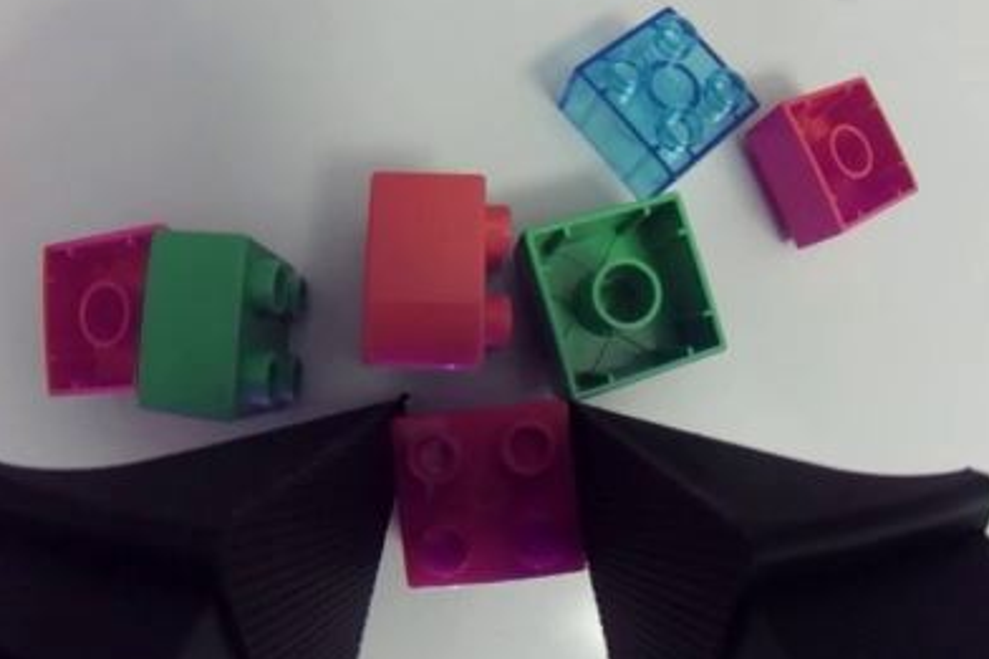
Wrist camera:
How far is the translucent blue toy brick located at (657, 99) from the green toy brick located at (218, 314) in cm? I get 9.4 cm.
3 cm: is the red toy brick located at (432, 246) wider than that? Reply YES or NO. NO
